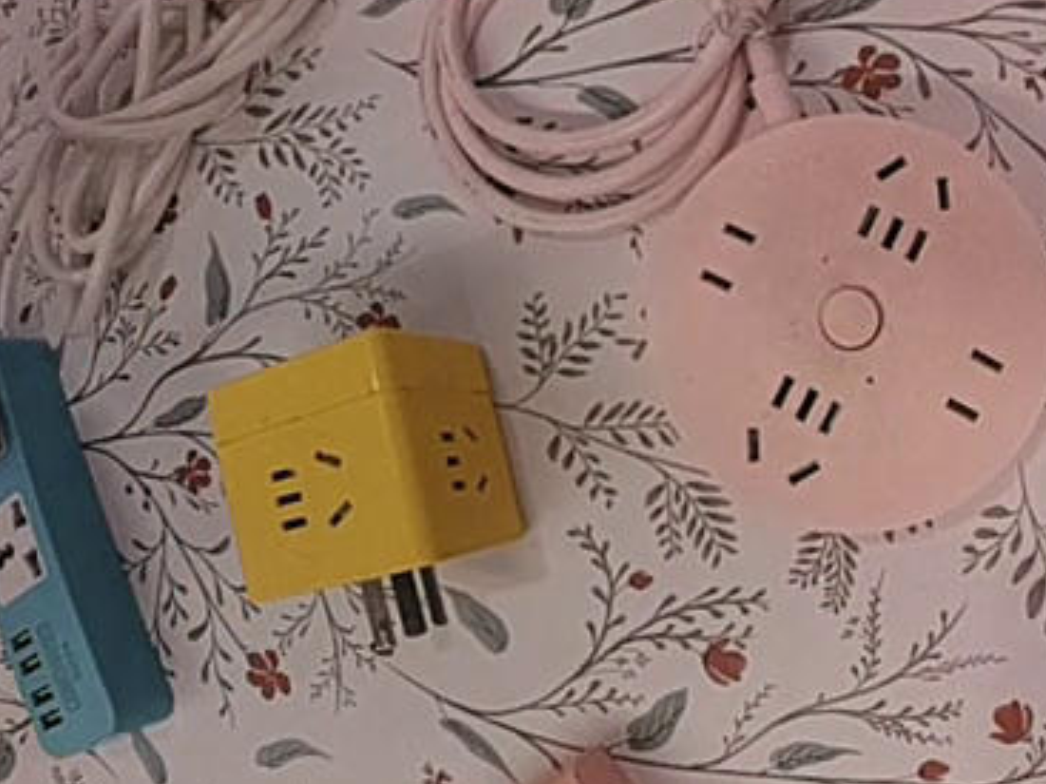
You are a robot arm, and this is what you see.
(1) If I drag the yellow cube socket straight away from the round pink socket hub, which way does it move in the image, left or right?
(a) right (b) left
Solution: (b) left
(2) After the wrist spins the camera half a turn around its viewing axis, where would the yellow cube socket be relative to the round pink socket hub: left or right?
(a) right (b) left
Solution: (a) right
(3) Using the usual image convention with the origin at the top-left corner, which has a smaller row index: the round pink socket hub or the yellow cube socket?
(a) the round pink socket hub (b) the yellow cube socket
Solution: (a) the round pink socket hub
